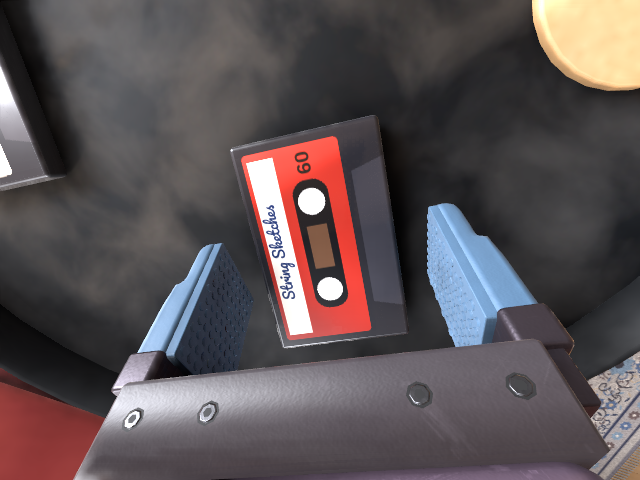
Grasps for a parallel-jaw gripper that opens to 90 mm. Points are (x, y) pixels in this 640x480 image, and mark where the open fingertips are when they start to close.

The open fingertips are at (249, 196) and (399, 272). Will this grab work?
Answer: No

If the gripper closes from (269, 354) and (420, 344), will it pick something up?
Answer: No

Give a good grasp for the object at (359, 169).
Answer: [[240, 255], [418, 224]]

